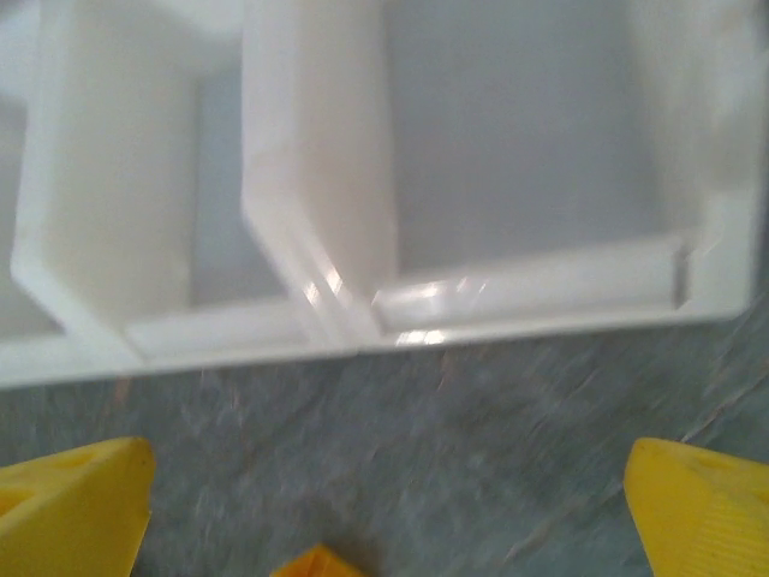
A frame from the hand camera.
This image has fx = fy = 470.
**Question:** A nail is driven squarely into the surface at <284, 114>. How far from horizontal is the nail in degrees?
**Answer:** 59

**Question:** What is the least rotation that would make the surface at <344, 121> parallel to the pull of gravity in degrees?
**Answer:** 0

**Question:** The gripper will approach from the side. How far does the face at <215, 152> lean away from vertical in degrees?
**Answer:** 88

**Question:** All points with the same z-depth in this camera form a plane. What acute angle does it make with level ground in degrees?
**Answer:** 27

